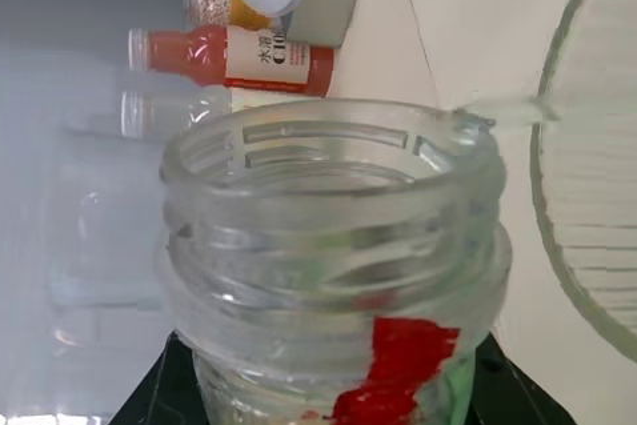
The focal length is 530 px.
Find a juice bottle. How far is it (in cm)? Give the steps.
Location: (233, 56)
Endpoints: (129, 46), (334, 66)
Size in the image = √((334 - 129)² + (66 - 46)²) = 206 px
True size ≈ 19.5 cm
Depth = focal length × true size / size in the image = 530 × 19.5 / 206 = 50.2 cm
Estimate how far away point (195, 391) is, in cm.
6.6
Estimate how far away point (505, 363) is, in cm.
7.0
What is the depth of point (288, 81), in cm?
49.7
